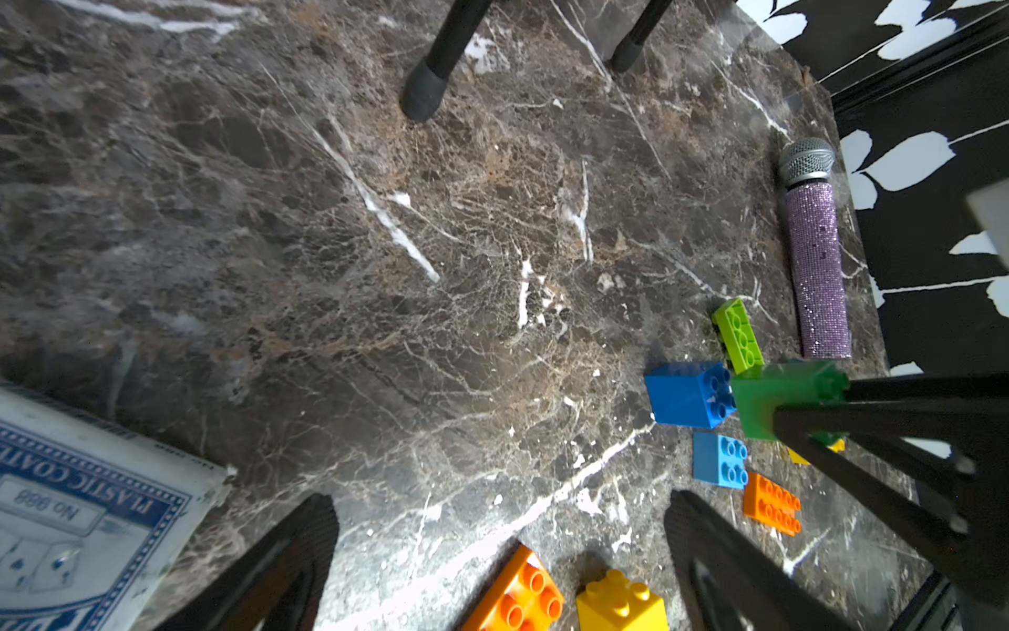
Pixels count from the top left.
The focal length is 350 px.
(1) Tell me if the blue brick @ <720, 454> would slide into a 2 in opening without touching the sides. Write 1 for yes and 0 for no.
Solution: 1
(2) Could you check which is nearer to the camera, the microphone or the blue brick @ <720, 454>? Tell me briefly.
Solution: The blue brick is closer.
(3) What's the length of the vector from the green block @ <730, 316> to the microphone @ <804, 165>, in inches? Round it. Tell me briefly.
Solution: 9 in
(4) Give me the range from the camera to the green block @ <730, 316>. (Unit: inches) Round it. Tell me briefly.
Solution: Estimated at 12 in.
